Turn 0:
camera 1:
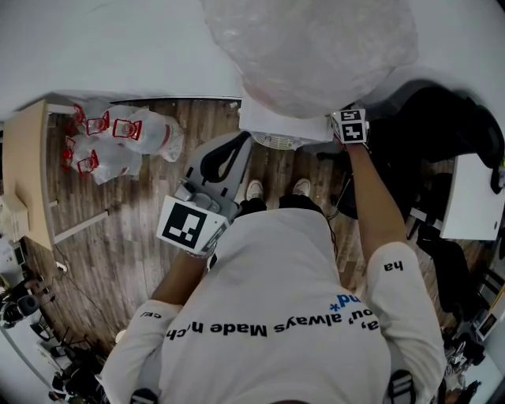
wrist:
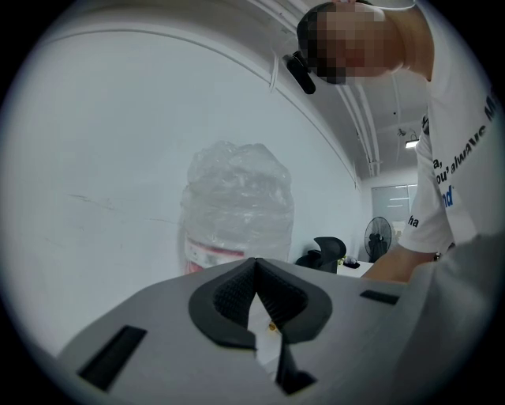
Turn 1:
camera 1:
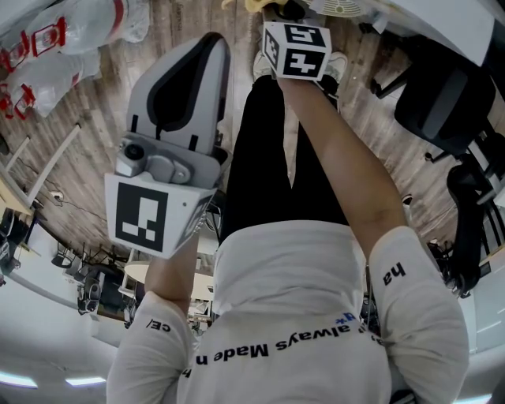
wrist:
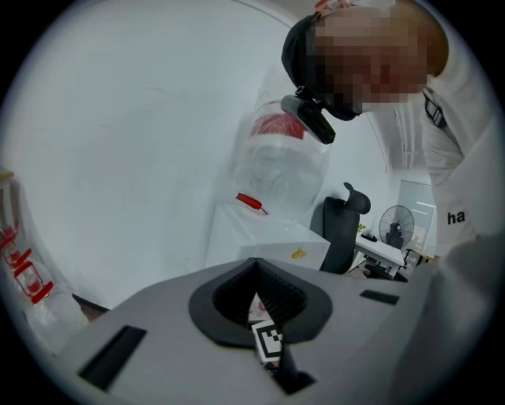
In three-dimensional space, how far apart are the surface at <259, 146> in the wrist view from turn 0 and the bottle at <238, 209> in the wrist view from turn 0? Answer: ~12.7cm
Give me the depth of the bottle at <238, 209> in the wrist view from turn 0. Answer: ~17.9cm
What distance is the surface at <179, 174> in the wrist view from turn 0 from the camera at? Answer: ~33.8cm
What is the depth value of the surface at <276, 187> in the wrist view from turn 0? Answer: ~20.9cm
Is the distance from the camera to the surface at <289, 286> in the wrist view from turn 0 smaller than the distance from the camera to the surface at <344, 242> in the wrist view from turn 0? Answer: yes
